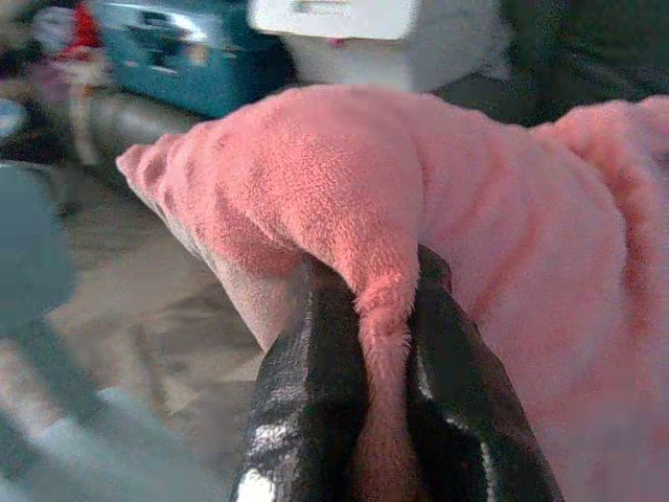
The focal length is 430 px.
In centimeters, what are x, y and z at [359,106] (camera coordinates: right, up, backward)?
(0.5, 3.6, -10.5)

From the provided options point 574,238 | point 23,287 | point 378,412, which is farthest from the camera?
point 23,287

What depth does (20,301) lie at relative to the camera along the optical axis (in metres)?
0.495

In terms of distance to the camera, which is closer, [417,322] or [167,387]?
[417,322]

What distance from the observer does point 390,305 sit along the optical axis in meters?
0.065

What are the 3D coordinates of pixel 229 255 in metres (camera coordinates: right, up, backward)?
(-0.025, -0.001, -0.098)

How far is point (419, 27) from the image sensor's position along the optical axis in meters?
0.694

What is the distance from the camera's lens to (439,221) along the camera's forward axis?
10.1cm

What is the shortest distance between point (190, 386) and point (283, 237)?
36.44 inches

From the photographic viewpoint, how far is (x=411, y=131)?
0.107 metres

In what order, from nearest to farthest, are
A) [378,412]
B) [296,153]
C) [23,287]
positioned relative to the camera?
[378,412] → [296,153] → [23,287]

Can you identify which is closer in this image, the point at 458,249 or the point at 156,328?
the point at 458,249

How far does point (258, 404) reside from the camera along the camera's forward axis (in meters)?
0.059

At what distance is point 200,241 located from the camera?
0.343ft

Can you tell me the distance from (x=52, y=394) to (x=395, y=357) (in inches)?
25.10

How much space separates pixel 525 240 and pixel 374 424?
7.0 centimetres

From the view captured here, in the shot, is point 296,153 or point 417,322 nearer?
point 417,322

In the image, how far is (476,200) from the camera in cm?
10.8

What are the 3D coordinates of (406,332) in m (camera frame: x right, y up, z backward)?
(0.010, -0.012, -0.063)

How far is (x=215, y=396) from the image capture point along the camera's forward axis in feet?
2.924

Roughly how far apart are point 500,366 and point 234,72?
92.7cm

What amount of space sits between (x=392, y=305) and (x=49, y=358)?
0.617 m
